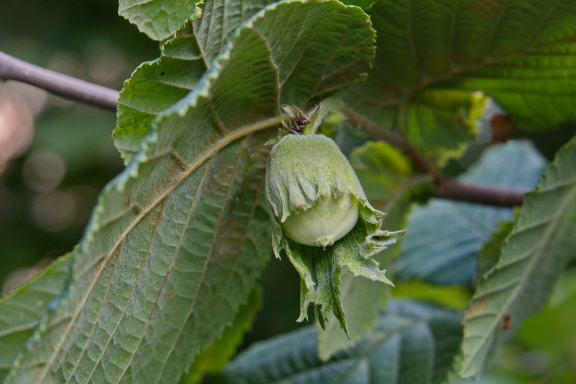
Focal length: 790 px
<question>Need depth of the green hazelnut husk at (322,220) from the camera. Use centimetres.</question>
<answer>Roughly 15.3 cm.</answer>
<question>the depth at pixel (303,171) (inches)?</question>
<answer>Roughly 6.1 in.</answer>
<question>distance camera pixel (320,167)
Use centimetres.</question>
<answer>Roughly 15.5 cm.</answer>
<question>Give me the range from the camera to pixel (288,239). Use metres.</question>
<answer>Roughly 0.158 m.</answer>
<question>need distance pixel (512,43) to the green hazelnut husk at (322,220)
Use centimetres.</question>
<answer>Roughly 6.9 cm.</answer>
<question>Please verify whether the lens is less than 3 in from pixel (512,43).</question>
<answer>No.</answer>
